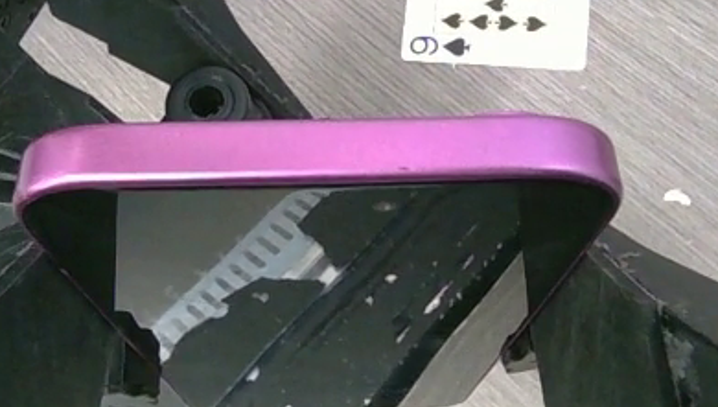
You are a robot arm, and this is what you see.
estimated depth of the spot at (24,107) (mm):
144
which farther the spot at (567,393) or the spot at (547,205):
spot at (567,393)
sensor-to-spot at (503,319) distance (mm):
135
farther from camera (the phone at (321,155) vs the spot at (4,11)):
spot at (4,11)
the spot at (612,374) depth from viewpoint (mm):
103
d(the phone at (321,155), the spot at (65,185)) (mm):
29
the spot at (65,185) z distance from camera (mm):
89
